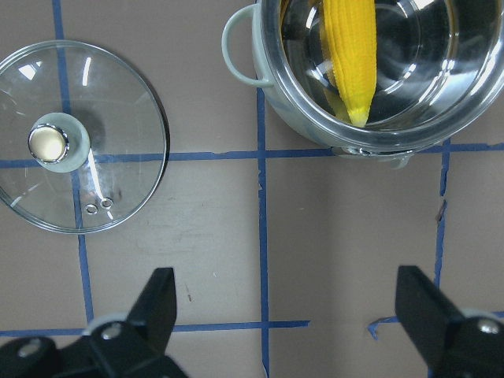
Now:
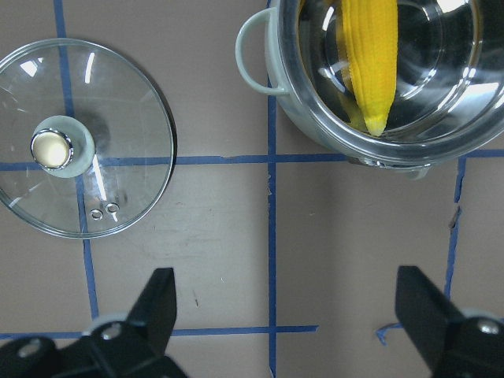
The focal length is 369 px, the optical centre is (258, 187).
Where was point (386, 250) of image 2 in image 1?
[375, 243]
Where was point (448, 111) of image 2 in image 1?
[429, 104]
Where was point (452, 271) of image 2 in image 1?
[441, 264]
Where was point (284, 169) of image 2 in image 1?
[274, 165]
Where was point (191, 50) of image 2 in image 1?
[183, 50]
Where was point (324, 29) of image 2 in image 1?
[308, 27]
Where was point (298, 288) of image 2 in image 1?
[289, 282]
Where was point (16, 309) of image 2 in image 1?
[11, 305]
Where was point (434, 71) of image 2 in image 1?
[414, 66]
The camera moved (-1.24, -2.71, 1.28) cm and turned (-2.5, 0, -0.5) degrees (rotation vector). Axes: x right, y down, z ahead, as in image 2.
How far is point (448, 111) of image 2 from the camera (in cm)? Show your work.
Match in image 1: (429, 104)
Lens distortion: small
Without the rotation = (429, 104) rotated by (2.5, 0, 0.5) degrees = (432, 88)
Parallax in y = 88 - 111 = -23 px
Pixels from centre = 88 - 187 = -99 px
Depth = (focal length * move down - pixels from centre * move ahead) / parallax = (369 * (-2.71) - (-99) * 1.28) / (-23) = (-999.99 - (-126.72)) / (-23) = -873.27 / (-23) = 38.0 cm
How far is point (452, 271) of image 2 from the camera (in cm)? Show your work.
Match in image 1: (441, 264)
Lens distortion: small
Without the rotation = (441, 264) rotated by (2.5, 0, 0.5) degrees = (439, 249)
Parallax in y = 249 - 271 = -22 px
Pixels from centre = 249 - 187 = 62 px
Depth = (focal length * move down - pixels from centre * move ahead) / parallax = (369 * (-2.71) - 62 * 1.28) / (-22) = (-999.99 - 79.36) / (-22) = -1079.35 / (-22) = 49.1 cm
